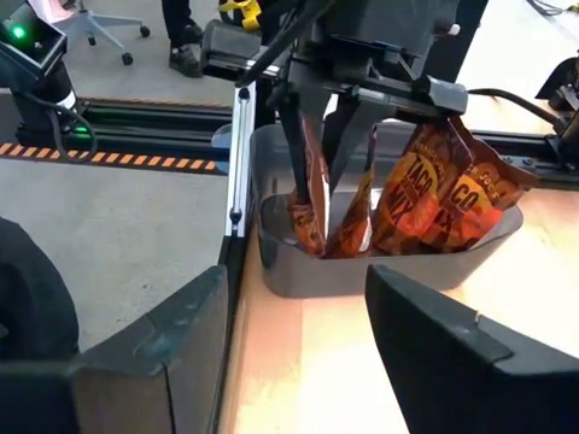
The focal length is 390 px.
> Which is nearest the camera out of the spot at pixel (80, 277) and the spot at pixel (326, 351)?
spot at pixel (326, 351)
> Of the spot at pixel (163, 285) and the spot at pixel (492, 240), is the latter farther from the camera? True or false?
false
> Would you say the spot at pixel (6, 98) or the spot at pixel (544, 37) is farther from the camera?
spot at pixel (544, 37)
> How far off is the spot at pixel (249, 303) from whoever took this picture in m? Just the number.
0.32
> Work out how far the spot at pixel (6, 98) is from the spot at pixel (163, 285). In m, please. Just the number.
1.54
